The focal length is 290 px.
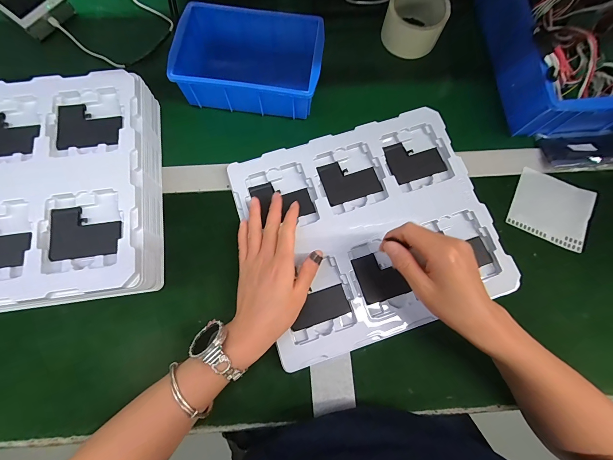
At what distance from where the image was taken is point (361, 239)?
1.257 feet

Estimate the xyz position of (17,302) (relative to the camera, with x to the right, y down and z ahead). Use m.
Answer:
(-0.310, 0.078, 0.311)

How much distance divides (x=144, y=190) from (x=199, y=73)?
0.211 m

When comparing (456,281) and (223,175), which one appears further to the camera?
(223,175)

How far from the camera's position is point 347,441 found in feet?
0.883

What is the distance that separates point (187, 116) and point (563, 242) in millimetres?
571

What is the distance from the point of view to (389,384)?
1.146 ft

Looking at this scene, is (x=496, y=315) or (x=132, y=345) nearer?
(x=496, y=315)

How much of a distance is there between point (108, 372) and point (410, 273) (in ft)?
1.217

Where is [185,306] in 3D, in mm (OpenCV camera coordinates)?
(-153, 97, 368)

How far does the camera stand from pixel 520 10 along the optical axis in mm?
414

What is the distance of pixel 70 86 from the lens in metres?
0.371

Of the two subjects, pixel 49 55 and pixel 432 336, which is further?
pixel 49 55

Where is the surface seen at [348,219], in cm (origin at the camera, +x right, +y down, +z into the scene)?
(5.7, -1.4, 38.8)

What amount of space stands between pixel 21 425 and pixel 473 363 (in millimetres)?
531

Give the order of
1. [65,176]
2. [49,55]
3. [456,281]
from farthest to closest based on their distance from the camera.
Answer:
[49,55]
[65,176]
[456,281]

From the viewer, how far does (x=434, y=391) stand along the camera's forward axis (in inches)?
13.75

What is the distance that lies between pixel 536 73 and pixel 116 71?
0.551 metres

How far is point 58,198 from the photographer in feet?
1.117

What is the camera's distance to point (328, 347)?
0.348 meters

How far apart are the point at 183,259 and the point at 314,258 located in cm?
17.7

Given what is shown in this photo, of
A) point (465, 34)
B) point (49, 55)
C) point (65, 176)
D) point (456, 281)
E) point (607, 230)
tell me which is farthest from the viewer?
point (465, 34)

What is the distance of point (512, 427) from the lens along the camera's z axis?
35.1cm
